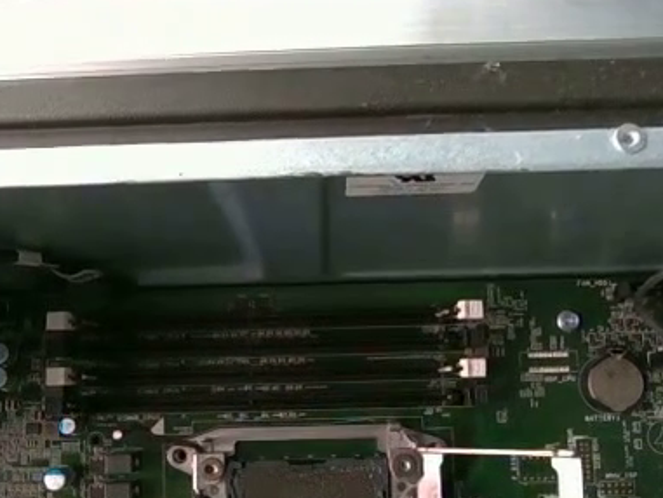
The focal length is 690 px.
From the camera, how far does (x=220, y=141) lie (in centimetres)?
11.6

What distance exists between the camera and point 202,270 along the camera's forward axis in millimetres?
242

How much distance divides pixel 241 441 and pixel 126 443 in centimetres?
4.3

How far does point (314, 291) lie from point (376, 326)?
0.089ft

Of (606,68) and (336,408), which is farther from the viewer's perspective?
(336,408)

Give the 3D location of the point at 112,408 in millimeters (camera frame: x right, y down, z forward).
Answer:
(-82, 59, 250)

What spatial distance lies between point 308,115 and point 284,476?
165 millimetres

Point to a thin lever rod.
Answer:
(528,453)

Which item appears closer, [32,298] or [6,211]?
[6,211]

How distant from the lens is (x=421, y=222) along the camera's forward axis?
0.621 ft

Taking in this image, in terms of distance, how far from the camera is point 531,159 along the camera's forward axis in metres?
0.117

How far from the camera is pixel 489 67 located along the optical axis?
0.118 meters

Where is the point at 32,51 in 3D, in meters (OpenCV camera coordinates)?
(-0.132, -0.087, 0.308)

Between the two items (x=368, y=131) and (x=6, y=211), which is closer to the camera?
(x=368, y=131)

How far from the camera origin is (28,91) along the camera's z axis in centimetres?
11.7

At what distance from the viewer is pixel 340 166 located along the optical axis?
0.116m

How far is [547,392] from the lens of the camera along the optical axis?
0.254 meters

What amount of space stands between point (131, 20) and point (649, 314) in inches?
9.62
